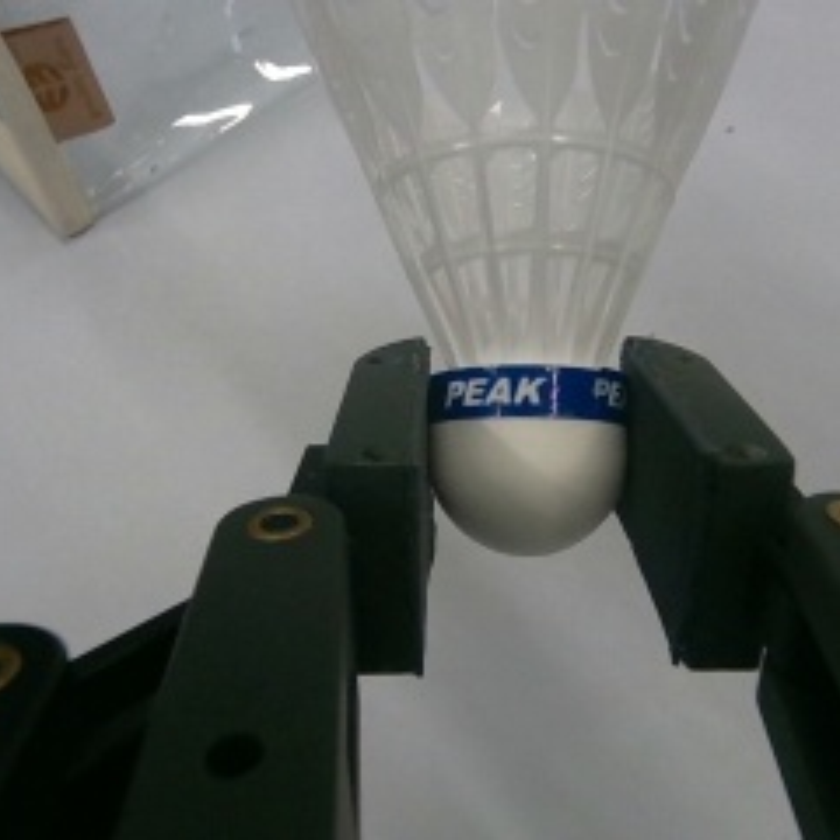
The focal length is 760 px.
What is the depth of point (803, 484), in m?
0.177
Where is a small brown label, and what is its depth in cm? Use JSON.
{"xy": [57, 71], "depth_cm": 20.3}
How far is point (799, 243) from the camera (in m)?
0.207
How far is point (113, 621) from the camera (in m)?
0.181
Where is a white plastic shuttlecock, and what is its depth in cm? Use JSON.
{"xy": [526, 264], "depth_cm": 10.0}
